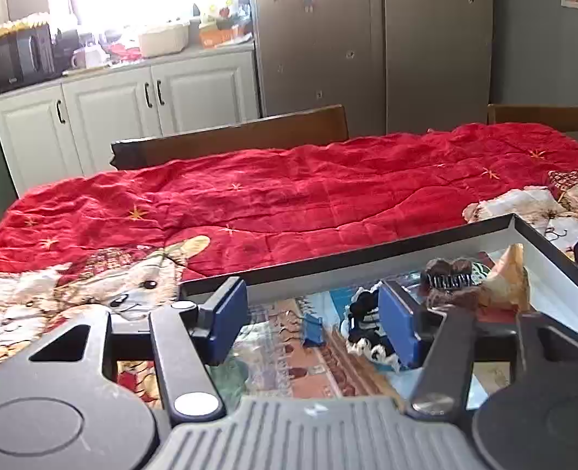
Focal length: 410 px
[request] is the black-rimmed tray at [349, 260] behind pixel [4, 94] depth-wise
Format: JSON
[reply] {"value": false}
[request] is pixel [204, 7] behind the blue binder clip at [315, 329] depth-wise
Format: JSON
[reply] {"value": true}
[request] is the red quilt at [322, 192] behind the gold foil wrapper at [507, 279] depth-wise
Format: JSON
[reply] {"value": true}
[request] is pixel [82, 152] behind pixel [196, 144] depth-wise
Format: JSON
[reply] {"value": true}
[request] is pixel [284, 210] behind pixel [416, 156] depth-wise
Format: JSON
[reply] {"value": false}
